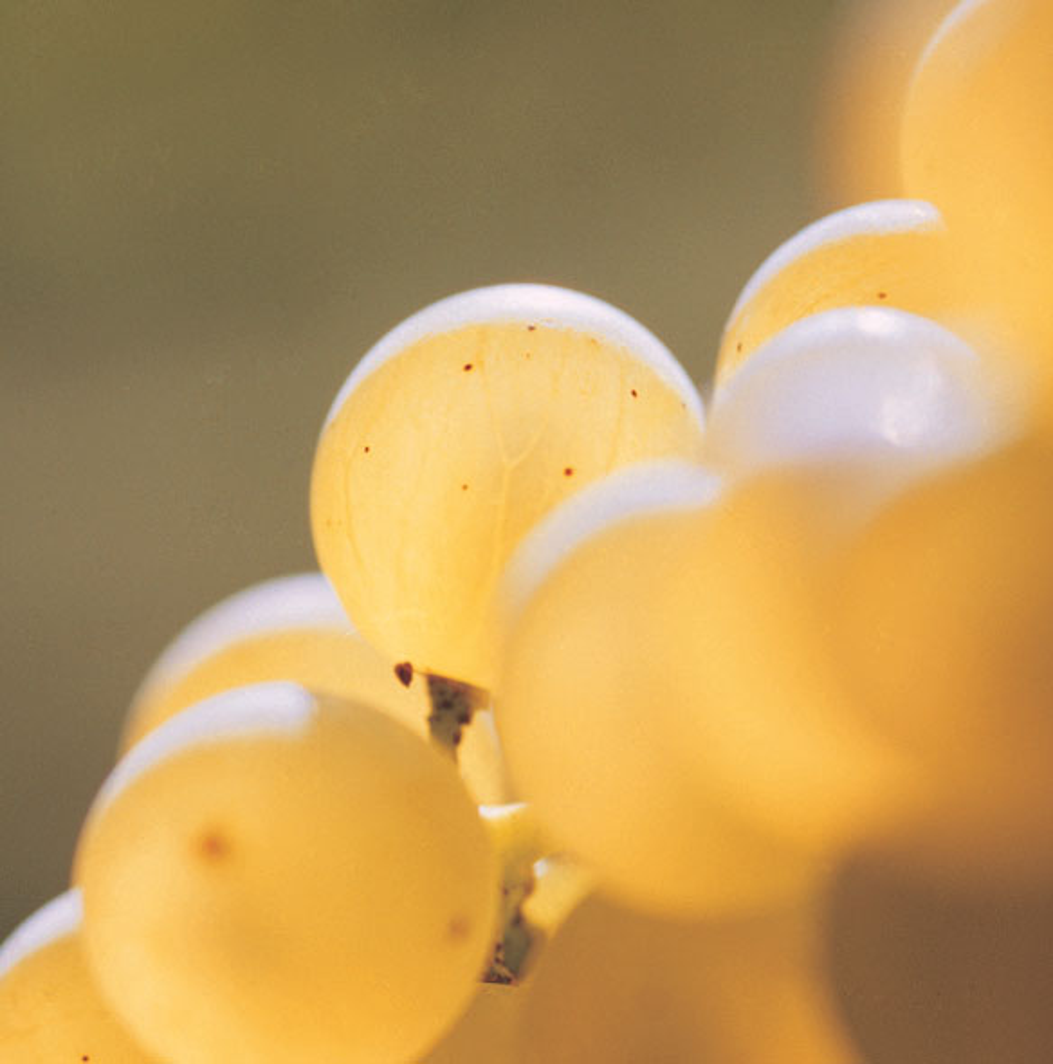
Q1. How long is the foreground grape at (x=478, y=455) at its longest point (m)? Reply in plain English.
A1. In real life, the foreground grape at (x=478, y=455) is about 0.015m long.

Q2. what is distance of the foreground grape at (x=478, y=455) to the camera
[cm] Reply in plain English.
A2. Measured from the camera, the foreground grape at (x=478, y=455) is 8.3cm away.

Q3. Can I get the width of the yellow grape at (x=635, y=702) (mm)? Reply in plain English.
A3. The span of the yellow grape at (x=635, y=702) from edge to edge is 14mm.

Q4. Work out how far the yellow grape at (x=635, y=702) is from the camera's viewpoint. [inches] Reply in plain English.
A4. The yellow grape at (x=635, y=702) appears at a camera distance of 2.7in.

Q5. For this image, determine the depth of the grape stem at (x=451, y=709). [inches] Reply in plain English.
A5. The range from the camera to the grape stem at (x=451, y=709) is 3.4in.

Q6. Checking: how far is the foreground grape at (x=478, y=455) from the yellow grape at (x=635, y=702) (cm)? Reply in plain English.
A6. The real-world distance between the foreground grape at (x=478, y=455) and the yellow grape at (x=635, y=702) is approximately 1.6cm.

